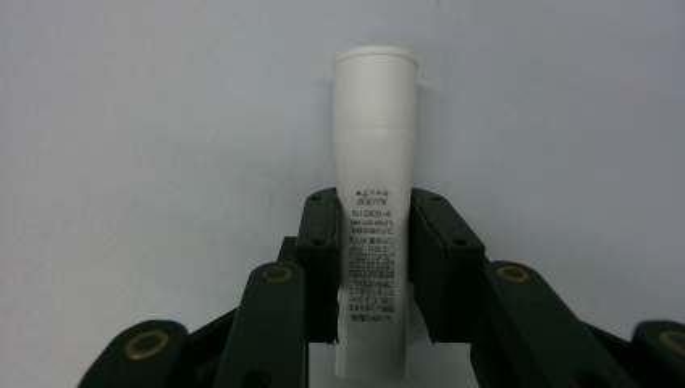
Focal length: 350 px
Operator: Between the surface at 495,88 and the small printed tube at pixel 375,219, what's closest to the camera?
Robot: The small printed tube at pixel 375,219.
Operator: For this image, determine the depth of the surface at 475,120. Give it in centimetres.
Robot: 11.0 centimetres.
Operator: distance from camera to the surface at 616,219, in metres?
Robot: 0.105 metres.
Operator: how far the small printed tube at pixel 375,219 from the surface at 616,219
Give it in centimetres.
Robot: 8.0 centimetres.
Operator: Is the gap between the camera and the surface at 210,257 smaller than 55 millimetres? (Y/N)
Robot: N.
